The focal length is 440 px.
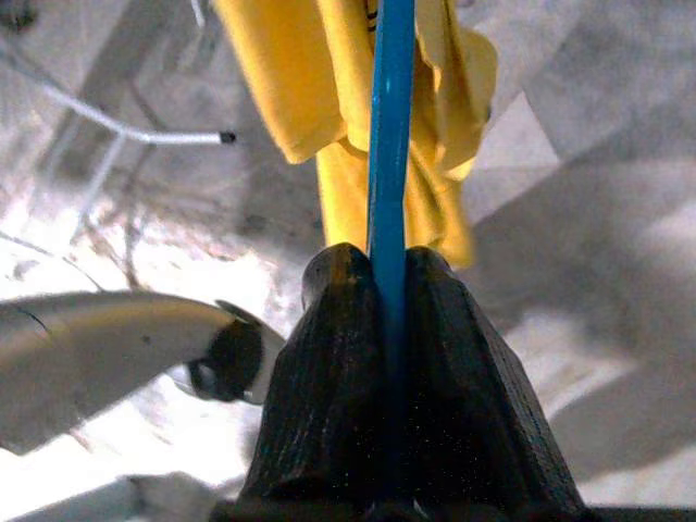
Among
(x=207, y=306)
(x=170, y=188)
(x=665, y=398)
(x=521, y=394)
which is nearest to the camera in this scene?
(x=521, y=394)

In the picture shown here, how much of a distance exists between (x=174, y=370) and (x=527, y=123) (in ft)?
2.207

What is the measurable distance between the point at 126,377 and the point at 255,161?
70.3 centimetres

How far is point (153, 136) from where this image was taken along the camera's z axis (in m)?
1.014

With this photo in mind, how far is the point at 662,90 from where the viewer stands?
2.241 feet

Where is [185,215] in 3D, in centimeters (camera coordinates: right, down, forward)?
(-36.6, -9.6, 99.3)

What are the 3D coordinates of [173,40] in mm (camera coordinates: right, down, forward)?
(-490, -613, 1234)

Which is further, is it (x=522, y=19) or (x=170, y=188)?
(x=170, y=188)

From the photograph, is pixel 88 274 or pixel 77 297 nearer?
pixel 77 297

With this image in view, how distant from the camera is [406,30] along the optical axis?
0.286ft

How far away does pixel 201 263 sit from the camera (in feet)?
3.047

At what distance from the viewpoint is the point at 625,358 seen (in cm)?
60.2

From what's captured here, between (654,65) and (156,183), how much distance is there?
103.2cm

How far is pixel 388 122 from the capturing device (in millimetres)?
85

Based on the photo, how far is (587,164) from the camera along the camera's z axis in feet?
2.272

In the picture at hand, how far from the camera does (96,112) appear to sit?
0.957 m

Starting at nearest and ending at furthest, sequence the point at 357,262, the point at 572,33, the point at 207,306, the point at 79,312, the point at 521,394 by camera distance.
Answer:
1. the point at 521,394
2. the point at 357,262
3. the point at 79,312
4. the point at 207,306
5. the point at 572,33

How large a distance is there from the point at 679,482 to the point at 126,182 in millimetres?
1221

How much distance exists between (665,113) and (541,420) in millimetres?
802

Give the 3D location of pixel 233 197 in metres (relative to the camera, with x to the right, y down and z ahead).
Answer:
(-0.247, -0.131, 0.952)

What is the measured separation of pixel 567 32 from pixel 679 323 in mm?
527

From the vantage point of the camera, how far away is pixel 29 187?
4.222 feet
